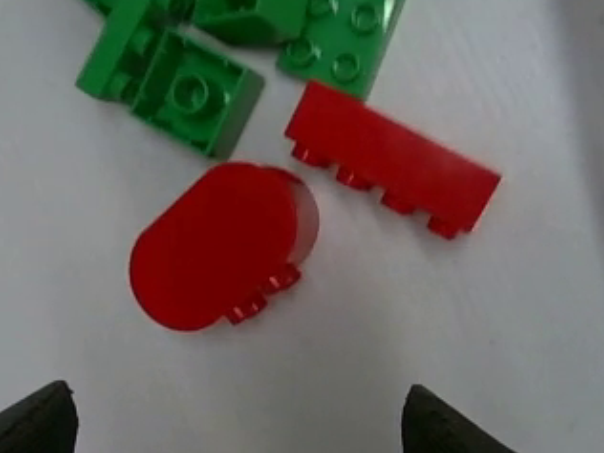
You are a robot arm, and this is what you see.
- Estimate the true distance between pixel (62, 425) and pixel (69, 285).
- 0.160 m.
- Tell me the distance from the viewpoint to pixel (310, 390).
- 0.265 m.
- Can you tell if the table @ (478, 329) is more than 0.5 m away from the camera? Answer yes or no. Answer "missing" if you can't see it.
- No.
